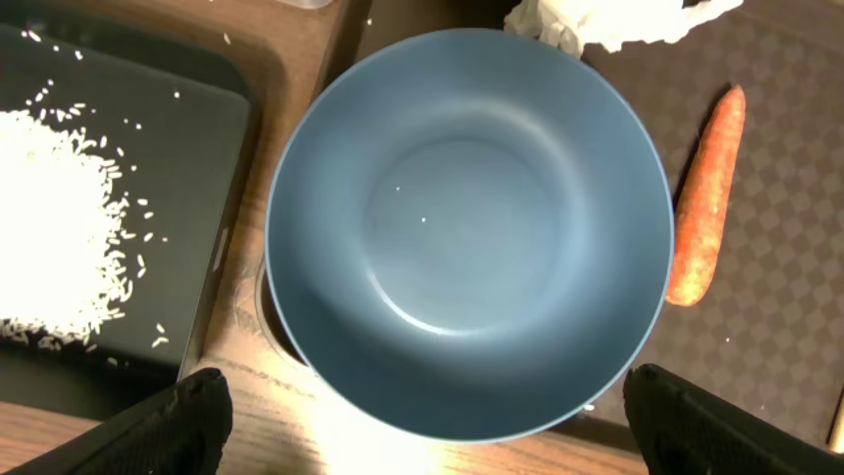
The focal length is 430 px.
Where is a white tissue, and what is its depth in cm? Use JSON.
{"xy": [572, 24], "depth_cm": 23.5}
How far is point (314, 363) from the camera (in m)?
0.20
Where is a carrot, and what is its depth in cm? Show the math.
Location: (702, 209)
Endpoints: (684, 306), (723, 97)
Apparent size = sqrt((723 - 684)^2 + (306 - 97)^2) = 213 px
True size ≈ 12.7 cm
Depth = focal length * true size / apparent size = 430 * 12.7 / 213 = 25.6 cm
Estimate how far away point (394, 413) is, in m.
0.21
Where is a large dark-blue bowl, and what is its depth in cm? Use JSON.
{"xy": [470, 223], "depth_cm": 25.3}
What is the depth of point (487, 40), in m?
0.21
